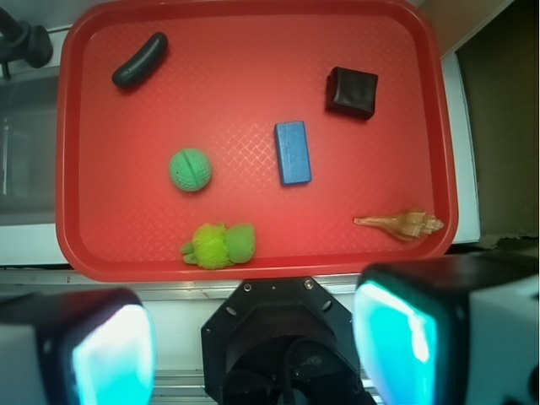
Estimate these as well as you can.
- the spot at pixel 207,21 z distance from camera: 0.298 m
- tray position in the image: 252,50
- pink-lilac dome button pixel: Pink-lilac dome button not visible
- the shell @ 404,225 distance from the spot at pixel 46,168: 0.378 m
